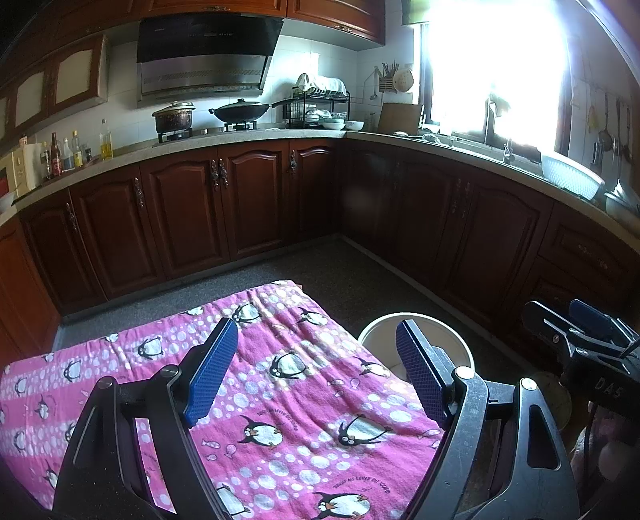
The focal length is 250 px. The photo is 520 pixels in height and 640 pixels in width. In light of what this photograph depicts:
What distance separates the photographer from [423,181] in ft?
3.620

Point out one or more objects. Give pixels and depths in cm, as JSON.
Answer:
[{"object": "pink cloth", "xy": [280, 384], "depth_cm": 31.5}]

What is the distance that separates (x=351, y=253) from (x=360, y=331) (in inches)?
27.39

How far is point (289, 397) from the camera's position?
0.297 m

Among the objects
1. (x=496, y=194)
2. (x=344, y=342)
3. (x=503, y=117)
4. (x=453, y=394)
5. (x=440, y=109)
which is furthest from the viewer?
(x=440, y=109)

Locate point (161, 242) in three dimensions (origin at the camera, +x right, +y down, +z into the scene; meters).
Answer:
(-0.809, -0.106, 1.110)

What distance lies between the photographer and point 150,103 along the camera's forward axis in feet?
3.552

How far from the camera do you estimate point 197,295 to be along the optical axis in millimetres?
1260

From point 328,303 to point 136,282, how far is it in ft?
3.542

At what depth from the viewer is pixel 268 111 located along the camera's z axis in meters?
1.623

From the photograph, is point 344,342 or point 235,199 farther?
point 235,199

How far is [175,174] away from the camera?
100.0cm

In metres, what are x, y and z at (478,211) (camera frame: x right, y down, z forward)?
(0.713, -0.226, 0.902)

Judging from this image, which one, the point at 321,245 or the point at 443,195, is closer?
the point at 443,195

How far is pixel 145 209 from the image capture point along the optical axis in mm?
984

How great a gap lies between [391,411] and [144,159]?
1270 millimetres

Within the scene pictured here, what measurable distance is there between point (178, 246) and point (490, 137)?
1.996m

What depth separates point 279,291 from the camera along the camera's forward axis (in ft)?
1.610
